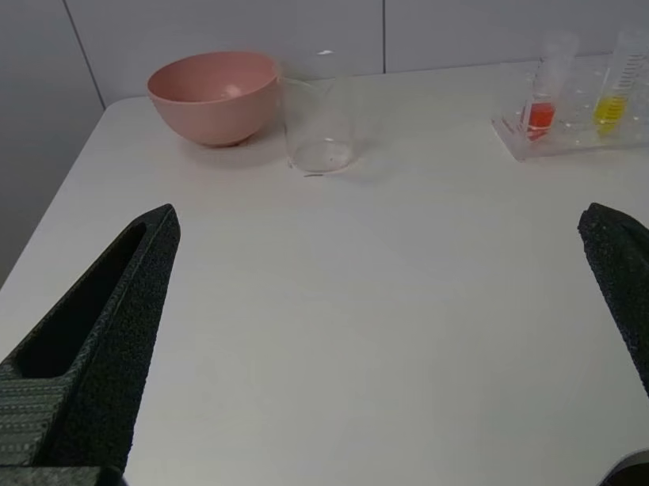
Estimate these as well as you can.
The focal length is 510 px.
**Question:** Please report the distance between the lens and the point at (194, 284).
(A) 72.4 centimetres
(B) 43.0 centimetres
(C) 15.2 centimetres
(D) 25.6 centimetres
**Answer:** (B) 43.0 centimetres

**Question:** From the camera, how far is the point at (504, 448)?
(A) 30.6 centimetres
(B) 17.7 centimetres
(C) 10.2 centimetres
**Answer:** (A) 30.6 centimetres

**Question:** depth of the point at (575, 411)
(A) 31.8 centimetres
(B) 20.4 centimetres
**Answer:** (A) 31.8 centimetres

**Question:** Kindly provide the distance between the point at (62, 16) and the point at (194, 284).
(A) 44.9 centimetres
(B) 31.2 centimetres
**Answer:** (A) 44.9 centimetres

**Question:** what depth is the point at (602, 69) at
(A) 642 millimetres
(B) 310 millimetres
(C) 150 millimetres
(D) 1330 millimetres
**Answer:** (A) 642 millimetres

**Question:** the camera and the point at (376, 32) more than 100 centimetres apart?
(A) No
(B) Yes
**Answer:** (A) No

